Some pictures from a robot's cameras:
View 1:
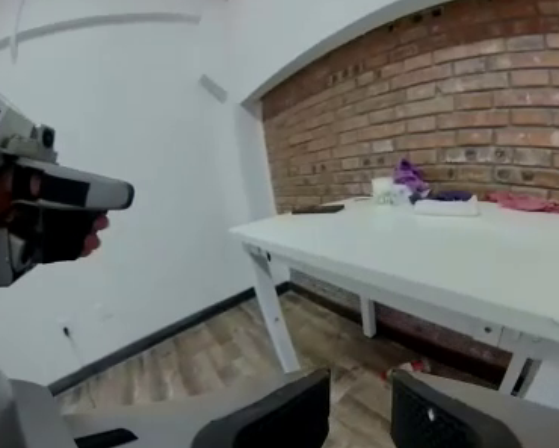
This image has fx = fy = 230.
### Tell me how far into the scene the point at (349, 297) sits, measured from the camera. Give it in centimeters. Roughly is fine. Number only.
122

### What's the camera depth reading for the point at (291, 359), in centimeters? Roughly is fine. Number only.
80

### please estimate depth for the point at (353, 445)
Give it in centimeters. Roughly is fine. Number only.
54

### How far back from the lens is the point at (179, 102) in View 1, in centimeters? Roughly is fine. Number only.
144

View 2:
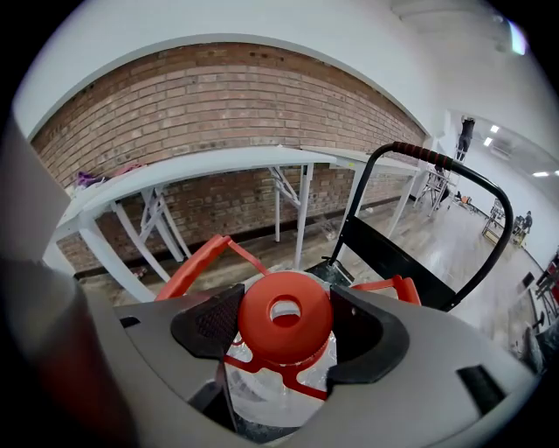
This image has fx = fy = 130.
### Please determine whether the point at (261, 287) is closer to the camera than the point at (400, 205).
yes

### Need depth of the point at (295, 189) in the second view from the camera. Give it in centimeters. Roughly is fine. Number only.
106

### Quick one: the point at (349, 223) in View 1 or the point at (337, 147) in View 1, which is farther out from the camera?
point at (337, 147) in View 1

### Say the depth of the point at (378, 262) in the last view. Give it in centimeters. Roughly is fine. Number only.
41

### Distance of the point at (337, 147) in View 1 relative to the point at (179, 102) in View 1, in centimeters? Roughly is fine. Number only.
108

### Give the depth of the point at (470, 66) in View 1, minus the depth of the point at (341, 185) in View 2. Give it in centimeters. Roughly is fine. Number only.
-79

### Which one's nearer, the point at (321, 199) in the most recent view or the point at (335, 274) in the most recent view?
point at (335, 274) in the most recent view

